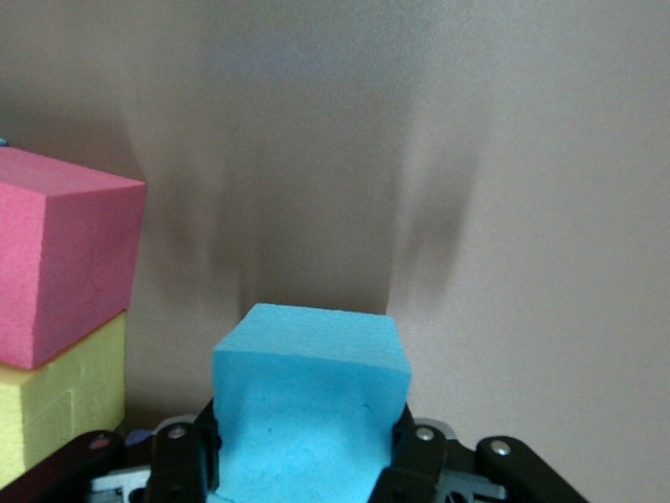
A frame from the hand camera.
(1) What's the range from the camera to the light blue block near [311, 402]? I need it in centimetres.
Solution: 11.8 centimetres
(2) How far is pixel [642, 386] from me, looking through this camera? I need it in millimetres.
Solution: 191 millimetres
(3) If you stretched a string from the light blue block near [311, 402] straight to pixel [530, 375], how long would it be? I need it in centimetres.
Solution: 12.3 centimetres
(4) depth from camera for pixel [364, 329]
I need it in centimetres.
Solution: 15.0 centimetres
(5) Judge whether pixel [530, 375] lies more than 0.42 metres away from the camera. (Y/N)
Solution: N
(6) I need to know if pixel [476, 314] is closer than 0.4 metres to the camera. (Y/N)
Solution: Y
